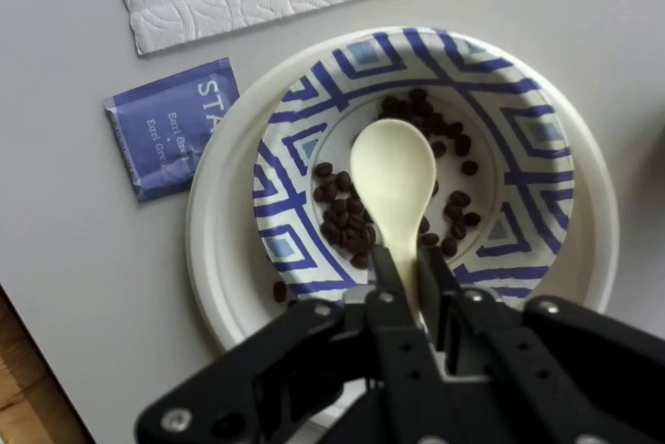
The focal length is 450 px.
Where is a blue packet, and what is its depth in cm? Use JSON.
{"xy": [173, 129], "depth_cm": 25.1}
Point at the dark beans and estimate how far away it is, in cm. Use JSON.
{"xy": [346, 222], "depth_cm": 24.8}
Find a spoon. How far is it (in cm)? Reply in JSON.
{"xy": [393, 163], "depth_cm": 18.8}
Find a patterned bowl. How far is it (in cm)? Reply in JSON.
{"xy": [537, 142], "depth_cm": 20.6}
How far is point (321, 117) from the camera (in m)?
0.228
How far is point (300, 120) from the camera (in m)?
0.217
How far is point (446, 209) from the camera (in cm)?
24.2
